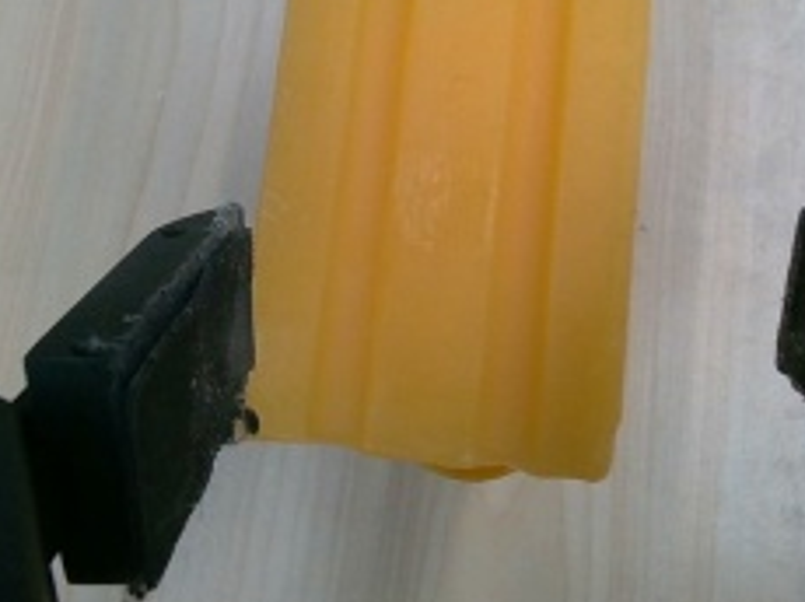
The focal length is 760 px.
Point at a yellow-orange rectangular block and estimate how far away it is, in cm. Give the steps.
Location: (449, 190)
Edge pixels: (267, 175), (634, 200)
Span in pixels = √((634 - 267)² + (200 - 175)²) = 368 px
True span ≈ 6.7 cm
Distance from the camera = focal length × true span / span in pixels = 760 × 6.7 / 368 = 13.8 cm
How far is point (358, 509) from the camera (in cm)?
21.6
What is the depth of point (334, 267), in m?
0.139
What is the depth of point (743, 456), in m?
0.211
